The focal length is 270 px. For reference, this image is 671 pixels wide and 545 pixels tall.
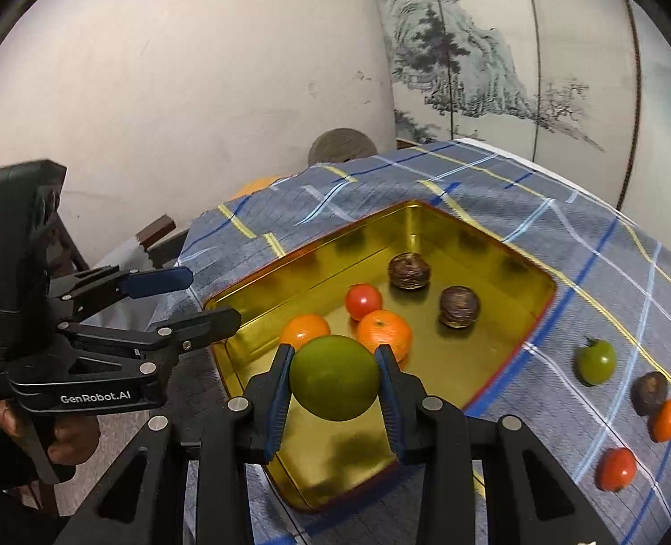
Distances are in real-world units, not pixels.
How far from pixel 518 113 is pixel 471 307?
1144mm

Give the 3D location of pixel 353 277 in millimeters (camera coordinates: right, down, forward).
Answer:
(18, 5, 270)

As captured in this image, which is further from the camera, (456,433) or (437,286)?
(437,286)

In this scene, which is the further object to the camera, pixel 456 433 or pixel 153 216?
pixel 153 216

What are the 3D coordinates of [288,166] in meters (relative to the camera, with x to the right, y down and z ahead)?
(-0.290, -0.654, 1.584)

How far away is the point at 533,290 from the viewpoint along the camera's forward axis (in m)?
0.188

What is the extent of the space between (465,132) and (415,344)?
1.356 meters

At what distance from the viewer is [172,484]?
0.044 meters

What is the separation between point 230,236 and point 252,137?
1306 mm

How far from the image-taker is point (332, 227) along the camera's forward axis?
320 millimetres

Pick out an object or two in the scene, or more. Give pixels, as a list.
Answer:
- tablecloth (611, 292)

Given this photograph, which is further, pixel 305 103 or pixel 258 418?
pixel 305 103

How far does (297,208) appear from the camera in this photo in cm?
37.7

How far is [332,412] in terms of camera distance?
0.306ft

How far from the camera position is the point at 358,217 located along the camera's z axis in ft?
1.173

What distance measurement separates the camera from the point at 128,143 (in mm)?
1082

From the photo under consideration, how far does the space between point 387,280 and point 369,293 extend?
0.052 metres

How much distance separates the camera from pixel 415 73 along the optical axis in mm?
1188
